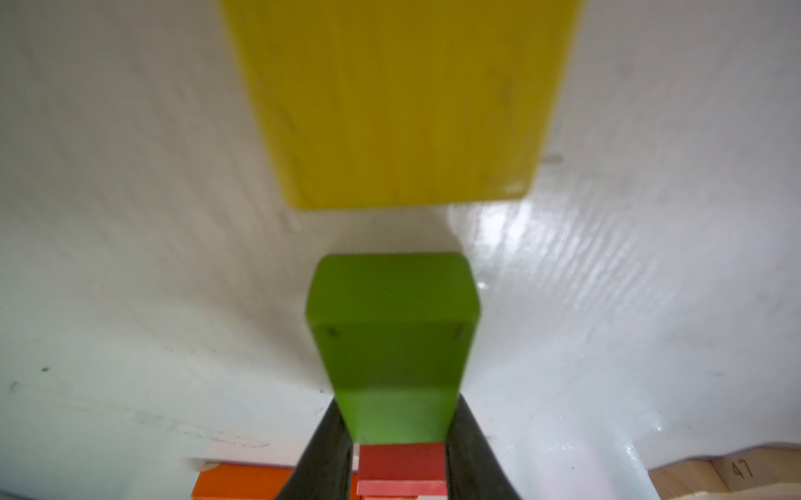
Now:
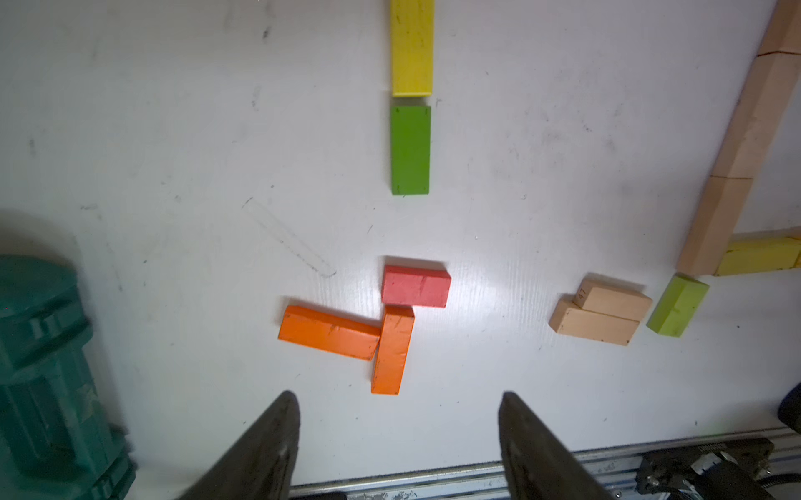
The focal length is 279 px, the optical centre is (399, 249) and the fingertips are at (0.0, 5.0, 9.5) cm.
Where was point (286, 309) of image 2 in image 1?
[203, 467]
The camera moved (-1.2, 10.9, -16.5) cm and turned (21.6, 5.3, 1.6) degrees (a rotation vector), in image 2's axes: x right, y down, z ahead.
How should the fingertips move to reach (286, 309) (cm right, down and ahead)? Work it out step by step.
In image 1: (203, 467)
Lens distortion: small
Without the rotation = (203, 467) rotated by (-21.6, -5.3, -1.6) degrees = (34, 786)
Shift in y = 786 - 309 = 477 px
Pixels from centre = 786 - 249 = 537 px
Depth = (focal length × move down - pixels from centre × move ahead) / shift = (279 × 10.9 - 537 × (-16.5)) / 477 = (3041.1 - (-8860.5)) / 477 = 11901.6 / 477 = 25.0 cm
Right of the camera ≈ -10.0 cm
Down from the camera ≈ 5.0 cm
From the fingertips = (right, down, depth) - fingertips = (-10.0, 5.0, 25.0) - (0.0, 5.0, 9.5) = (-10.0, 0.0, 15.5) cm
Between the fingers? no
